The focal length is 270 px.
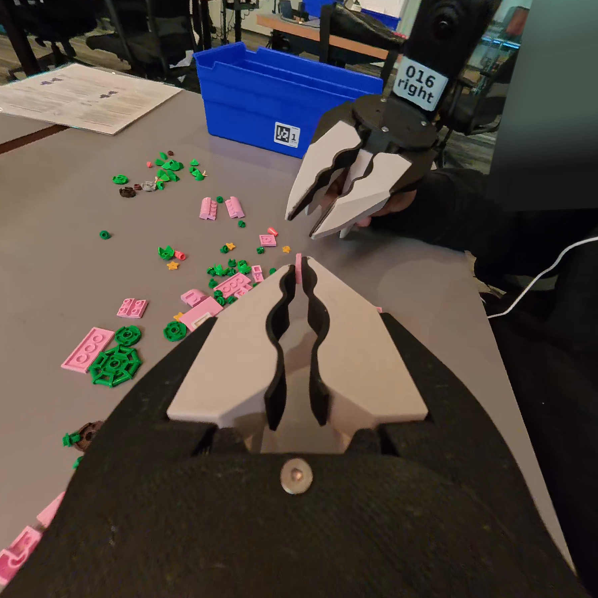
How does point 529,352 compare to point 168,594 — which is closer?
point 168,594

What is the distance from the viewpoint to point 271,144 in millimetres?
442

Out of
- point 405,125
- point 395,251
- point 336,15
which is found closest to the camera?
point 405,125

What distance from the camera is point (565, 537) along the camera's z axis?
0.18 meters

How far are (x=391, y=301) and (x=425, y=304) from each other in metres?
0.04

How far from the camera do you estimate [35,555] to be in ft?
0.15

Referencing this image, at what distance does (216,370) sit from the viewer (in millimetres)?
76

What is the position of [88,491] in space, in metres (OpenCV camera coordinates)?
(-0.040, 0.037, 0.053)

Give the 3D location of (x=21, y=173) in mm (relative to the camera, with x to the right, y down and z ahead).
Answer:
(-309, -140, 300)

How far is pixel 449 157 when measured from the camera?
2.69m

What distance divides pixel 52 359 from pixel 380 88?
646mm

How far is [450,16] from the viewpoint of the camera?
16.2 cm

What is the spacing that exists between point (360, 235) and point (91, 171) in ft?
1.11

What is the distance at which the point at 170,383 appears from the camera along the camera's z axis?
7.3cm

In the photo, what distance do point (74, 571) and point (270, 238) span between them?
0.28m

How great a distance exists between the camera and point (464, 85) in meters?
1.75

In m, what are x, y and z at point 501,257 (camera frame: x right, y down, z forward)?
(0.276, -0.057, 0.363)

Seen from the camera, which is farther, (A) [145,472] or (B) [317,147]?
(B) [317,147]

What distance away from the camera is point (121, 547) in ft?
0.14

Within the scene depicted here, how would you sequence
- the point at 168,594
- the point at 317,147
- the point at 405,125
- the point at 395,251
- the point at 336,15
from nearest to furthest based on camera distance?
the point at 168,594 → the point at 317,147 → the point at 405,125 → the point at 395,251 → the point at 336,15

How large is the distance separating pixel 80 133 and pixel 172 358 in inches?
18.77

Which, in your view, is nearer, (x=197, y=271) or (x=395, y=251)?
(x=197, y=271)

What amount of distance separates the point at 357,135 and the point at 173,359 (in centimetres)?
20.8
